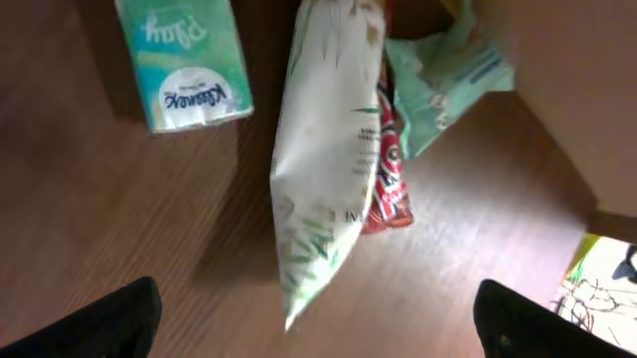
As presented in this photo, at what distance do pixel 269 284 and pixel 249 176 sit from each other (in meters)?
0.078

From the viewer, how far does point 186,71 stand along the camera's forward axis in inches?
5.97

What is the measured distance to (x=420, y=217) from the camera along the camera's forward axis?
0.277m

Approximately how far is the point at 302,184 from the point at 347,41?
82 mm

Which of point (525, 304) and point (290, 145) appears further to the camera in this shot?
point (290, 145)

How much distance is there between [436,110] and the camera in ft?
0.798

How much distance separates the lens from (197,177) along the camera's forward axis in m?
0.198

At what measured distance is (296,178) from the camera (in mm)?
182

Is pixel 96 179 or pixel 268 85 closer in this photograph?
pixel 96 179

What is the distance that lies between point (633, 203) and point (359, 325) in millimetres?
348

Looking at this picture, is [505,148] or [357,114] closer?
[357,114]

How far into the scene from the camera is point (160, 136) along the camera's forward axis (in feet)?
0.613

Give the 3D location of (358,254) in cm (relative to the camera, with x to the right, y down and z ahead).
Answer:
(3.4, 6.0, 25.5)

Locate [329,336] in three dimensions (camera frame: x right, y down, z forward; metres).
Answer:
(0.011, 0.125, 0.252)

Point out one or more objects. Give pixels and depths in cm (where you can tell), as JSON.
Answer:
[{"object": "Kleenex pack", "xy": [183, 65], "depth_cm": 15.1}, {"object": "red packet", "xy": [391, 174]}, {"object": "blurred white pouch", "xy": [322, 158], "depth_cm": 18.0}]

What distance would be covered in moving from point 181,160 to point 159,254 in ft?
0.190

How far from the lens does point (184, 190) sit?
19.5 cm

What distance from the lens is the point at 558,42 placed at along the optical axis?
0.784 feet
